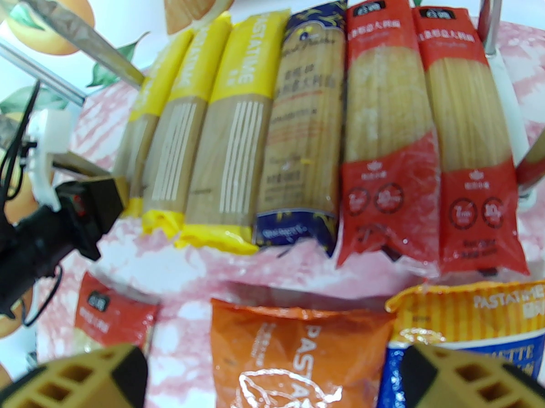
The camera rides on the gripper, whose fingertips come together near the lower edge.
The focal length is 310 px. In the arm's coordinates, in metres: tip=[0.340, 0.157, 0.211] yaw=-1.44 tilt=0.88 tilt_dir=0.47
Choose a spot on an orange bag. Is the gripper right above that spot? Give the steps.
Orange bag: at (297, 375)
Spot straight below the gripper: (351, 339)
Error right in the picture ≈ -0.045 m
Error up in the picture ≈ -0.030 m
Picture right, in the arm's axes = (cos(yaw), sin(yaw)) = (cos(-1.44), sin(-1.44)) = (0.130, -0.991)
Picture up, in the arm's axes = (-sin(yaw), cos(yaw)) = (0.991, 0.130)
Move = error right * picture right + error up * picture up = -0.045 * (0.130, -0.991) + (-0.030) * (0.991, 0.130) = (-0.036, 0.041) m
Goal = tip + move = (0.340, 0.157) + (-0.036, 0.041) = (0.304, 0.198) m
Distance to move = sqrt((-0.036)^2 + 0.041^2) = 0.055 m
Lined up (within 0.02 m)? 0.055 >= 0.02, so no
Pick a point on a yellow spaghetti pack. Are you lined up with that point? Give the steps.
Yellow spaghetti pack: at (171, 156)
Spot straight below the gripper: (351, 339)
Error right in the picture ≈ -0.147 m
Error up in the picture ≈ 0.170 m
Picture right, in the arm's axes = (cos(yaw), sin(yaw)) = (cos(-1.44), sin(-1.44)) = (0.130, -0.991)
Picture up, in the arm's axes = (-sin(yaw), cos(yaw)) = (0.991, 0.130)
Move = error right * picture right + error up * picture up = -0.147 * (0.130, -0.991) + 0.170 * (0.991, 0.130) = (0.149, 0.168) m
Goal = tip + move = (0.340, 0.157) + (0.149, 0.168) = (0.489, 0.325) m
Distance to move = sqrt(0.149^2 + 0.168^2) = 0.225 m
Lined up (within 0.02 m)? 0.225 >= 0.02, so no
